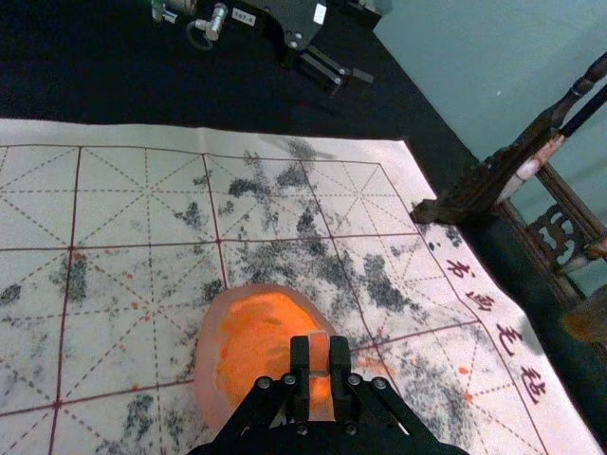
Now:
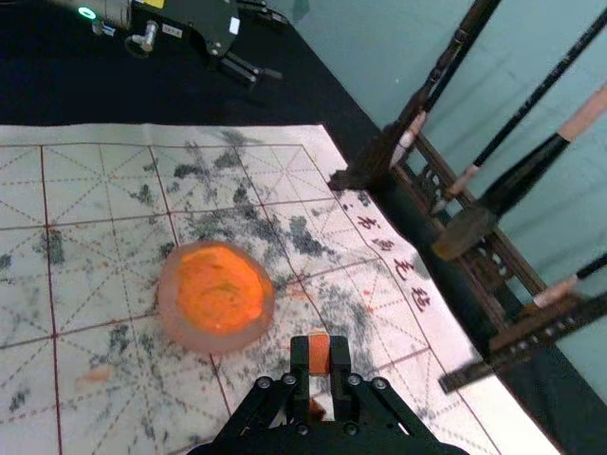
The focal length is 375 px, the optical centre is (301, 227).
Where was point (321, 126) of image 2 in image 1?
[402, 143]
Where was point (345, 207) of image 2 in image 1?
[431, 246]
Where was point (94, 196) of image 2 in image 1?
[132, 213]
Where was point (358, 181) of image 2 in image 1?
[450, 215]
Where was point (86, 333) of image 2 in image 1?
[98, 404]
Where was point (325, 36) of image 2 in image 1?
[408, 39]
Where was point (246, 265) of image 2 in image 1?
[308, 320]
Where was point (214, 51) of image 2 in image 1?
[294, 44]
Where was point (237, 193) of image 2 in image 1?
[302, 220]
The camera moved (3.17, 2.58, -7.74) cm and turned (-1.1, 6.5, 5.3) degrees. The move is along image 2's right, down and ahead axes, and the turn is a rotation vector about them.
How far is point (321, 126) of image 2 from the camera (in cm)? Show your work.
Same point in image 1: (402, 143)
Lens distortion: small
Without the rotation = (402, 143) rotated by (1.1, -6.5, -5.3) degrees = (350, 130)
Parallax in x = 350 − 321 = 29 px
Pixels from centre = 350 − 301 = 49 px
Depth = (focal length × move right − pixels from centre × move ahead) ÷ parallax = (375 × 3.17 − 49 × (-7.74)) ÷ 29 = (1188.75 − (-379.26)) ÷ 29 = 1568.01 ÷ 29 = 54.1 cm
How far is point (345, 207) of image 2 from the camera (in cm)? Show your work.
Same point in image 1: (431, 246)
Lens distortion: small
Without the rotation = (431, 246) rotated by (1.1, -6.5, -5.3) degrees = (386, 229)
Parallax in x = 386 − 345 = 41 px
Pixels from centre = 386 − 301 = 85 px
Depth = (focal length × move right − pixels from centre × move ahead) ÷ parallax = (375 × 3.17 − 85 × (-7.74)) ÷ 41 = (1188.75 − (-657.9)) ÷ 41 = 1846.65 ÷ 41 = 45.0 cm
